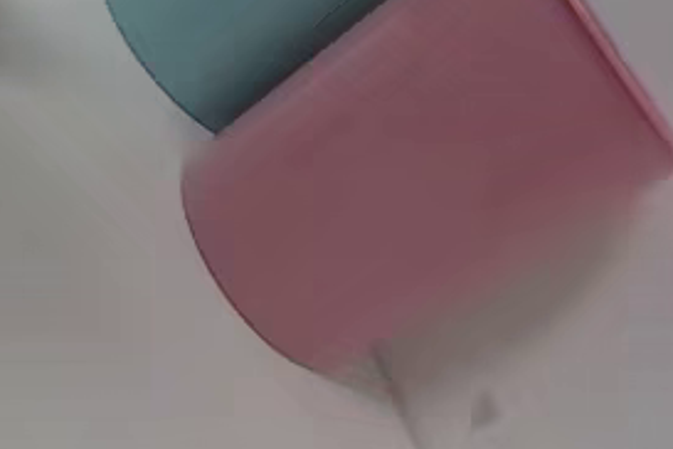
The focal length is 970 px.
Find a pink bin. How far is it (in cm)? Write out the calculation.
Pixel: (459, 129)
Opposite edges: (219, 284), (601, 30)
Size in the image = √((601 - 219)² + (284 - 30)²) = 459 px
Actual size ≈ 22.1 cm
Distance = focal length × actual size / size in the image = 970 × 22.1 / 459 = 46.7 cm
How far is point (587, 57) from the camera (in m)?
0.418
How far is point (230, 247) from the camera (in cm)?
50.5
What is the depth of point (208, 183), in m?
0.518
